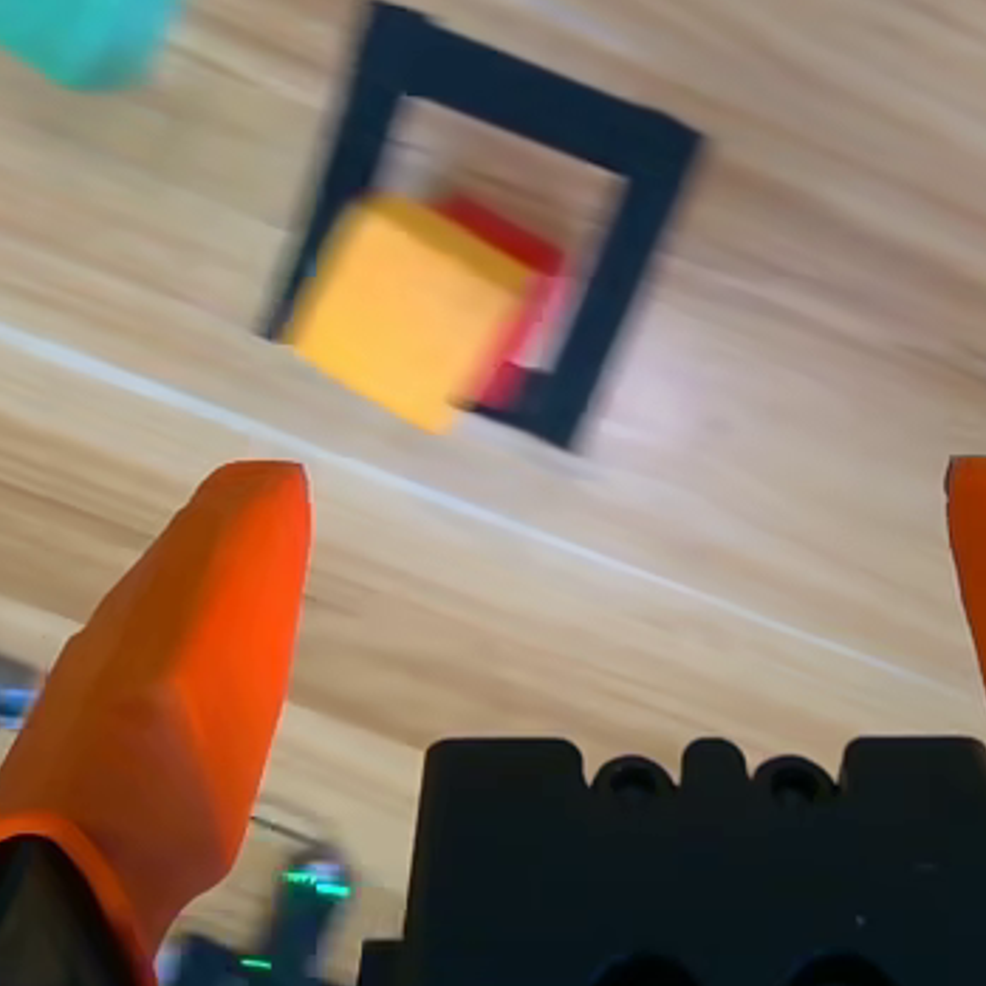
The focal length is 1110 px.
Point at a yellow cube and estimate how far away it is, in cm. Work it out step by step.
Pixel: (408, 306)
Edge pixels: (320, 259), (495, 356)
Size in the image = √((495 − 320)² + (356 − 259)²) = 200 px
Actual size ≈ 4.4 cm
Depth = focal length × actual size / size in the image = 1110 × 4.4 / 200 = 24.4 cm
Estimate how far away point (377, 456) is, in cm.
34.3
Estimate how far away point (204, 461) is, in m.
0.346
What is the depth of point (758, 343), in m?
0.327
